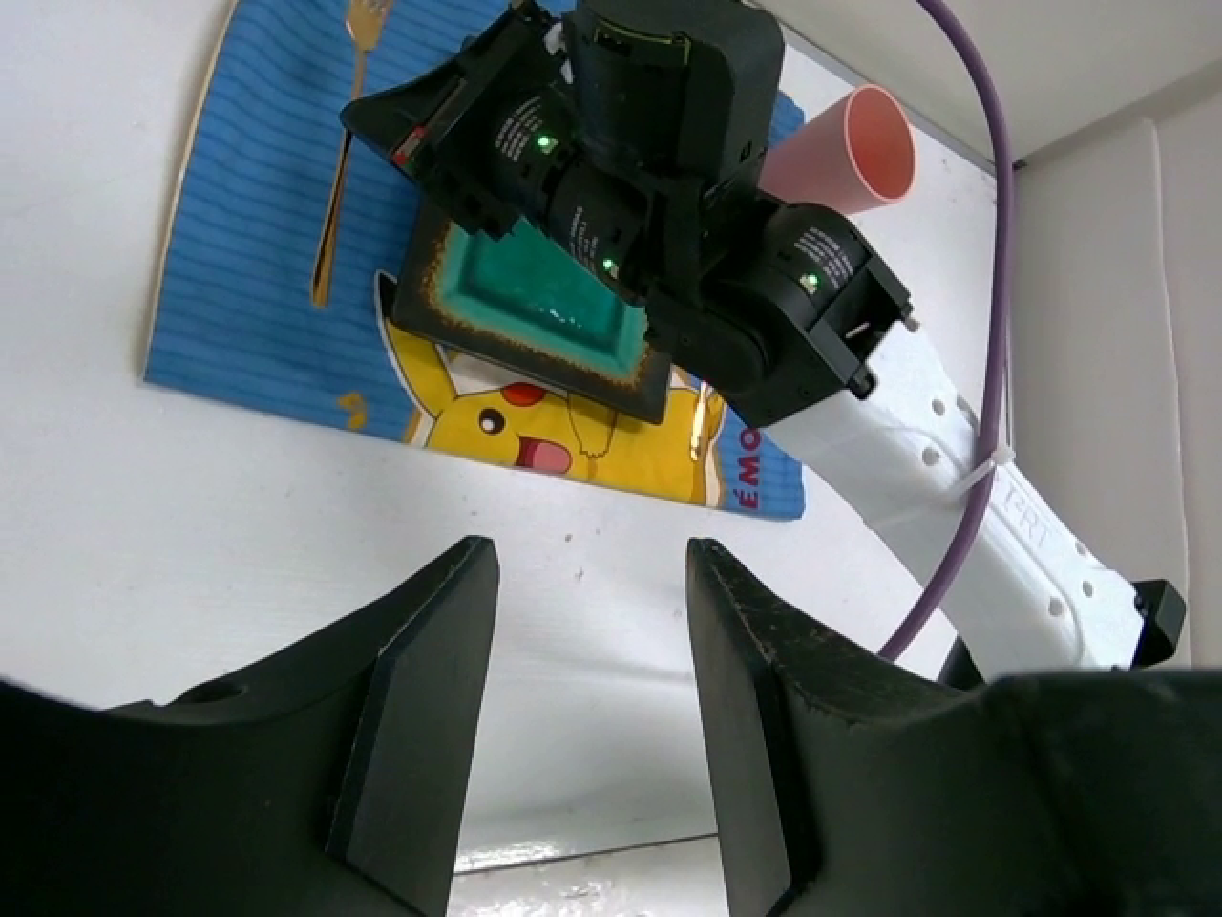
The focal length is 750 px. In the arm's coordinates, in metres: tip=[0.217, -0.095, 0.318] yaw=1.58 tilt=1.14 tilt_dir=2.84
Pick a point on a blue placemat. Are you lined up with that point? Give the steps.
Blue placemat: pixel (239, 335)
Spot straight below the gripper: (293, 574)
Offset right in the image ≈ -0.036 m
Offset up in the image ≈ 0.126 m
Image right, in the arm's axes = (cos(yaw), sin(yaw)) = (cos(1.58), sin(1.58)) = (-0.009, 1.000)
Image up, in the arm's axes = (-sin(yaw), cos(yaw)) = (-1.000, -0.009)
Move = offset right × image right + offset up × image up = -0.036 × (-0.009, 1.000) + 0.126 × (-1.000, -0.009) = (-0.126, -0.037) m
Target = tip + move = (0.217, -0.095) + (-0.126, -0.037) = (0.091, -0.132) m
Length of the move = √((-0.126)² + (-0.037)²) = 0.131 m
Lined up (within 0.02 m)? 0.131 ≥ 0.02, so no
